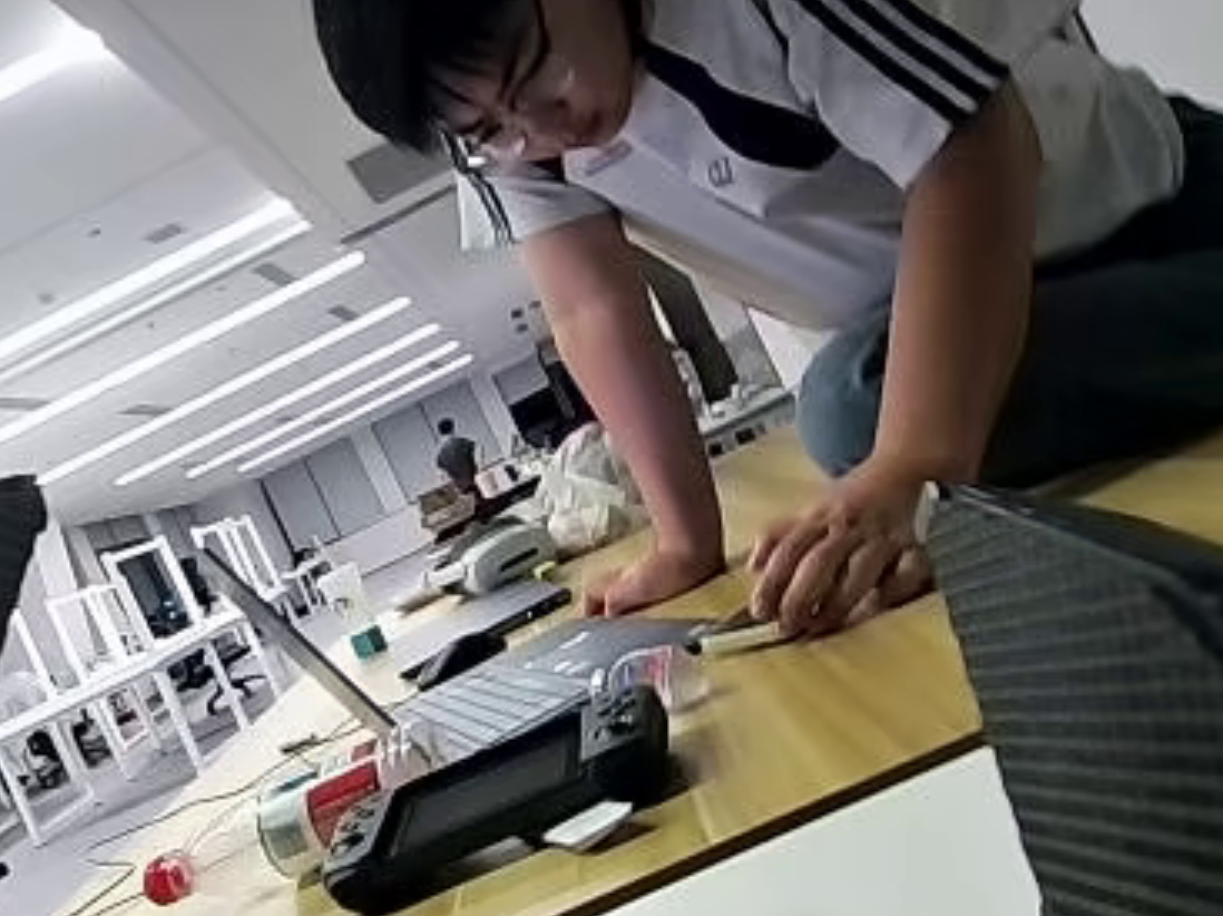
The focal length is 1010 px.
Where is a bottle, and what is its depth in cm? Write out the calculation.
Pixel: (268, 837)
Endpoints: (275, 786), (313, 869)
Span in pixels = sqrt((313 - 275)^2 + (869 - 786)^2) = 91 px
True span ≈ 5.6 cm
Distance = focal length * true span / span in pixels = 1010 * 5.6 / 91 = 62.2 cm
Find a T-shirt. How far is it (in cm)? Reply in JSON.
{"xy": [830, 15], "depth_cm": 78.5}
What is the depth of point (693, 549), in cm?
97.7
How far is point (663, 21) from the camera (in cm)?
83.4
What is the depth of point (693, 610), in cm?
88.5
